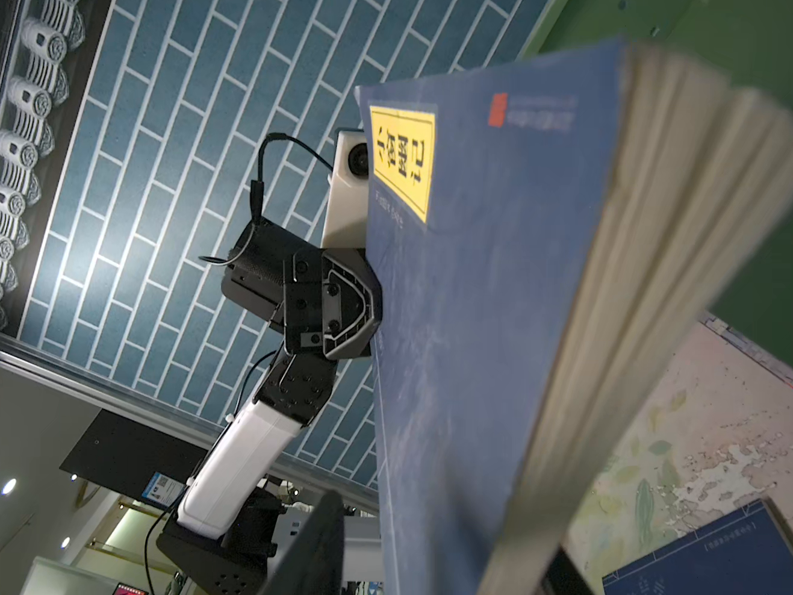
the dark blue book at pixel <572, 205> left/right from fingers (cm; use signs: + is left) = -2.2
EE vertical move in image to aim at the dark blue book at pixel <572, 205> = up
